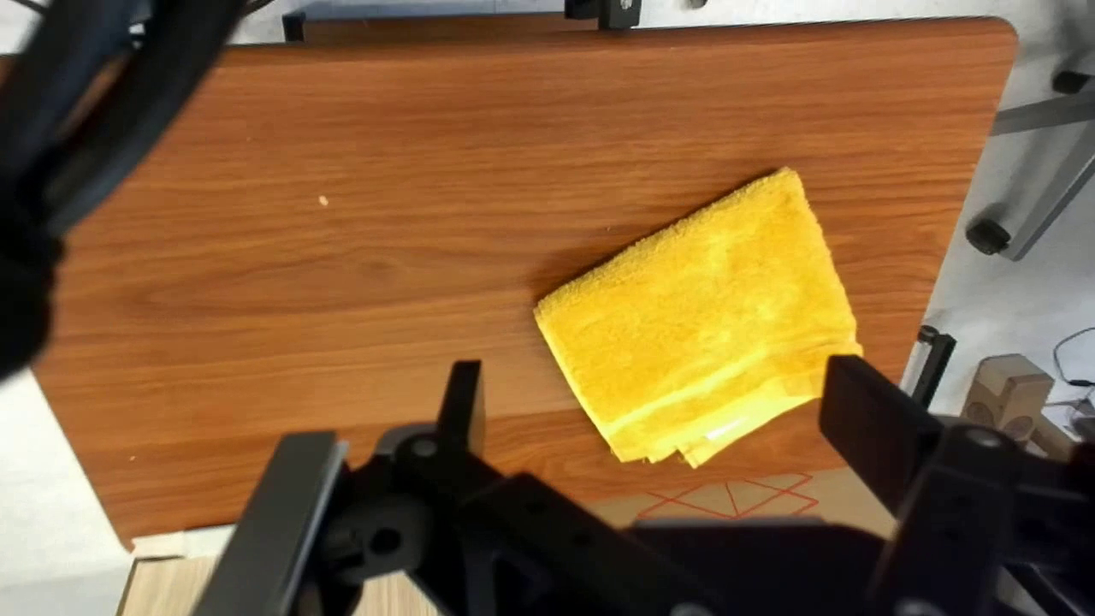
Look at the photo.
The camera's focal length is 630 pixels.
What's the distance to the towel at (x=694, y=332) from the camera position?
The towel at (x=694, y=332) sits about 41.5 centimeters away.
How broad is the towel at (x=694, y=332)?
Approximately 18.7 centimeters.
